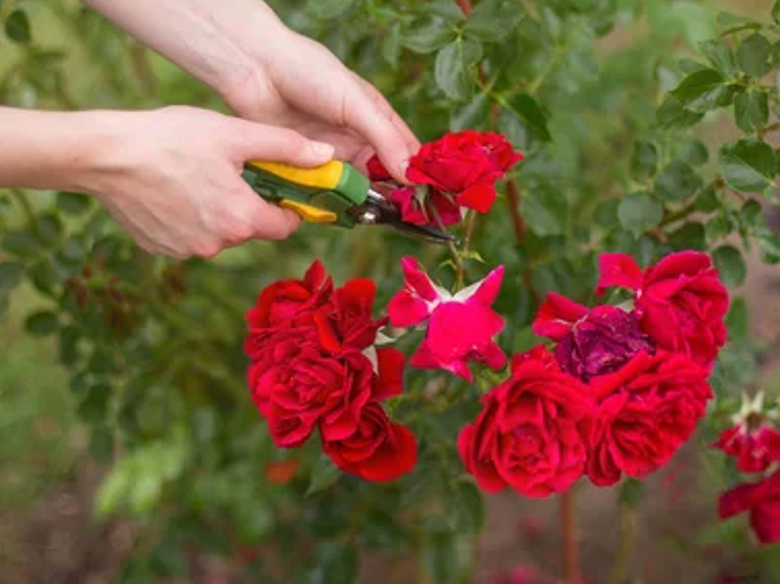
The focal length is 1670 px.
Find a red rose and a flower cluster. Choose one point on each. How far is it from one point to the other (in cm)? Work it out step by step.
Red rose: at (529, 430), depth ≈ 96.0 cm
Flower cluster: at (605, 382), depth ≈ 96.0 cm
Offset across the image ≈ 5.2 cm
Depth offset = 96.0 - 96.0 = 0.0 cm
Total distance = sqrt(offset across the image^2 + depth offset^2) = sqrt(5.2^2 + 0.0^2) = 5.2 cm
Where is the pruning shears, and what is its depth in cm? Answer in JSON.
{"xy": [333, 197], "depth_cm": 109.6}
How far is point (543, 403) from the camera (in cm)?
95.0
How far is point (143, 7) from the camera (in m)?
1.150
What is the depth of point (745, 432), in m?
1.225
